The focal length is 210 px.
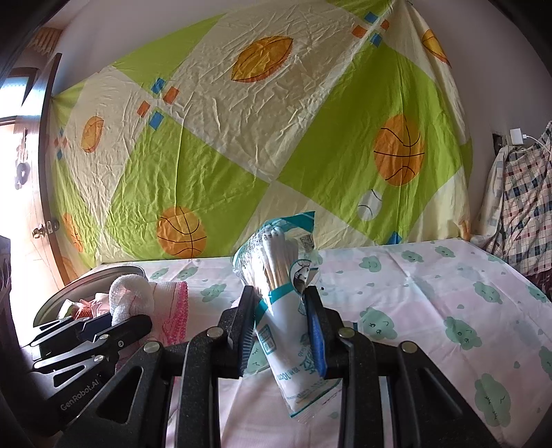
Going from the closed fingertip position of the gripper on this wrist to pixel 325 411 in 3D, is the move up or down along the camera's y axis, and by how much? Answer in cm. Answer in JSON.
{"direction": "down", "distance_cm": 11.2}

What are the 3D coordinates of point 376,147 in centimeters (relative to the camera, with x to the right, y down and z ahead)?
(21.3, -19.6, 39.6)

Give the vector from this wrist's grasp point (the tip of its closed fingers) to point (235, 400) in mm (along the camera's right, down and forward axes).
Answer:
(-41, 117, 23)

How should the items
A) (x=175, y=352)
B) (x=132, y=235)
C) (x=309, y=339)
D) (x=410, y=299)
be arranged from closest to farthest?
1. (x=175, y=352)
2. (x=309, y=339)
3. (x=410, y=299)
4. (x=132, y=235)

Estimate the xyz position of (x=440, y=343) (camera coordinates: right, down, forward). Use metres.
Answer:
(0.182, 0.119, 0.164)

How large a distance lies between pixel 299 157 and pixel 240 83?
21.3cm

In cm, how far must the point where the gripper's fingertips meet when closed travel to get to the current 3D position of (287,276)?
2.9

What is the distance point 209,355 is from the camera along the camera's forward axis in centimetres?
6.2

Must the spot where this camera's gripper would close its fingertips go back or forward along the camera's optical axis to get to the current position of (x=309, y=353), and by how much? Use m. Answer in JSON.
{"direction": "back", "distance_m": 0.040}

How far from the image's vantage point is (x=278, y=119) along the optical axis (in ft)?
1.268

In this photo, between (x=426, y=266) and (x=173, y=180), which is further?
(x=173, y=180)

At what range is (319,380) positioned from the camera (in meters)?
0.083

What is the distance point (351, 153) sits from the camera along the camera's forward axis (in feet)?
1.349

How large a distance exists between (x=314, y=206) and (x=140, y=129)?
48.1 centimetres

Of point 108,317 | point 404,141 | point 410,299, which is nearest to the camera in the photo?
point 108,317

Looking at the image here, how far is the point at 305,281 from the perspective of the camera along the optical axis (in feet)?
0.361

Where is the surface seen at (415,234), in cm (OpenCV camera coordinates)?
(33.5, -0.7, 44.0)

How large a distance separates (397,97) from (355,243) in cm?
36.5

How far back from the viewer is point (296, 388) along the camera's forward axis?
0.273 feet

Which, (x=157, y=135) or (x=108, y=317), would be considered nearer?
(x=108, y=317)

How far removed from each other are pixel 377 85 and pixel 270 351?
51.3cm

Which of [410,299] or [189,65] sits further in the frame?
[189,65]

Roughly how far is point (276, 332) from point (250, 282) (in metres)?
0.035

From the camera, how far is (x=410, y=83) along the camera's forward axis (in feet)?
1.055

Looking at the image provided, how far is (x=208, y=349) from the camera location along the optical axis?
0.212 ft

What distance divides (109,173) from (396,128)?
0.753m

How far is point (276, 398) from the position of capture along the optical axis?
0.153 meters
